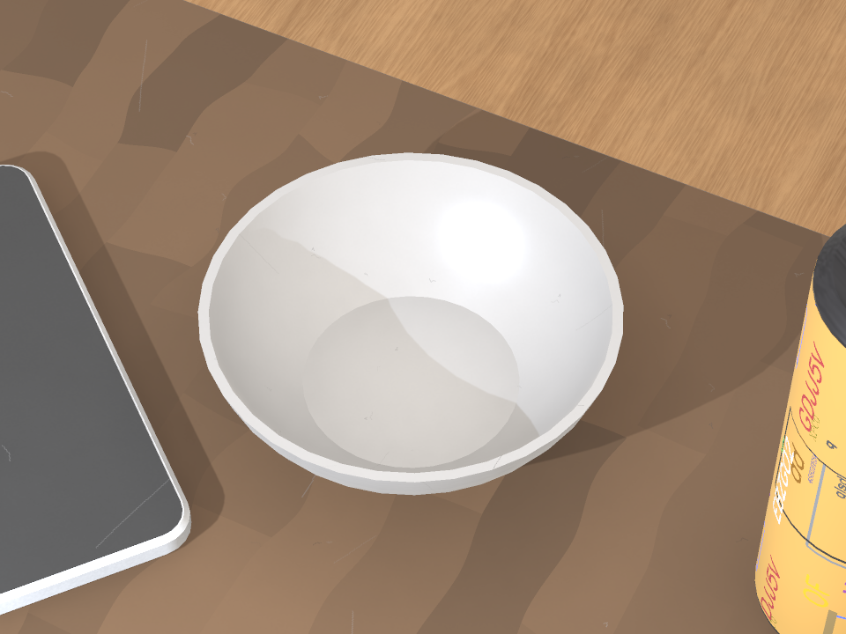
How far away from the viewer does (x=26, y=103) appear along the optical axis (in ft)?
2.58

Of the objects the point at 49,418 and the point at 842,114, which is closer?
the point at 49,418

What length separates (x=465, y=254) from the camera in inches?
28.63

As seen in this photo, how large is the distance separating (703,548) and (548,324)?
0.08m

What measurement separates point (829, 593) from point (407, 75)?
55.36 inches

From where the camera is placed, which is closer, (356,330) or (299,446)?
(299,446)

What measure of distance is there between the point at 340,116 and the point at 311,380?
11.0 centimetres

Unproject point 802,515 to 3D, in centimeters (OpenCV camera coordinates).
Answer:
(9.5, 5.0, 61.2)

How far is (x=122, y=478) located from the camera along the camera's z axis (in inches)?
26.84

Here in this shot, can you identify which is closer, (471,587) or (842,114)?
(471,587)

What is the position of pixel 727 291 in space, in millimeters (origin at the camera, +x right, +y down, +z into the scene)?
(92, -8, 736)

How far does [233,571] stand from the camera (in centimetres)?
67.2

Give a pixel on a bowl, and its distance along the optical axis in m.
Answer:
(411,321), 0.723 m

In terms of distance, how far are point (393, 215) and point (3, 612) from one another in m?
0.17

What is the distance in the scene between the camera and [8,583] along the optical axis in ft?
2.16

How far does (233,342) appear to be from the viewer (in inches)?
27.33

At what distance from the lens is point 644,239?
74.9 cm

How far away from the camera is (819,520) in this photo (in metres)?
0.61
